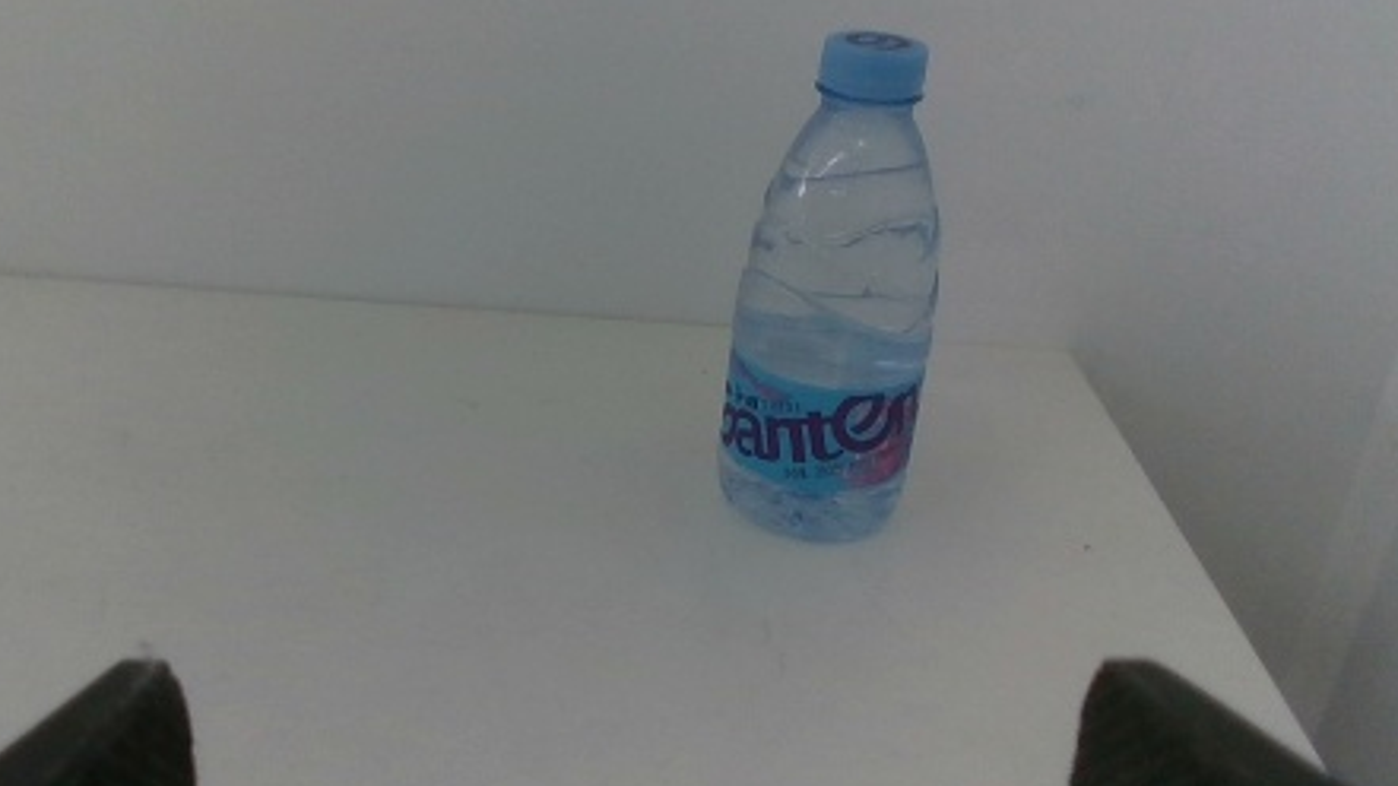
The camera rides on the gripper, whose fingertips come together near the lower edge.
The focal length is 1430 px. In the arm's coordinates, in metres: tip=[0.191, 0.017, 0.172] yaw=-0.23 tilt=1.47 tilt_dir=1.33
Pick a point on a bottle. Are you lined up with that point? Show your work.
Bottle: at (835, 302)
Going straight down, the gripper lands: below the image
Offset right in the image ≈ 0.087 m
Offset up in the image ≈ 0.320 m
Image right, in the arm's axes = (cos(yaw), sin(yaw)) = (cos(-0.23), sin(-0.23)) = (0.974, -0.228)
Image up, in the arm's axes = (-sin(yaw), cos(yaw)) = (0.228, 0.974)
Move = offset right × image right + offset up × image up = 0.087 × (0.974, -0.228) + 0.320 × (0.228, 0.974) = (0.158, 0.292) m
Goal = tip + move = (0.191, 0.017) + (0.158, 0.292) = (0.349, 0.309) m
Distance to move = √(0.158² + 0.292²) = 0.332 m
Lined up (within 0.02 m)? 0.332 ≥ 0.02, so no
